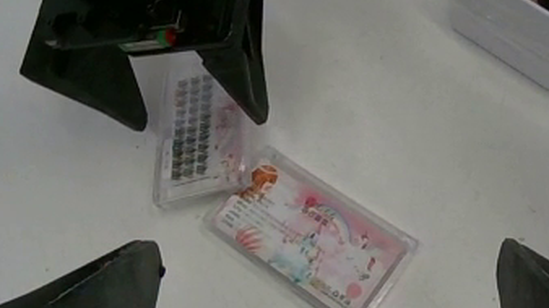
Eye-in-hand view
Query: If the lash packet at <195, 136> were mistakenly moved to exactly where the pink packet at <314, 239> is, would it shift to the left or right?
Result: right
Query: If the image is rotated 180 degrees, which side of the pink packet at <314, 239> does the lash packet at <195, 136> end up on: left or right?
Result: right
Query: If the picture were flipped upside down, would the lash packet at <195, 136> be below the pink packet at <314, 239>?
Result: yes
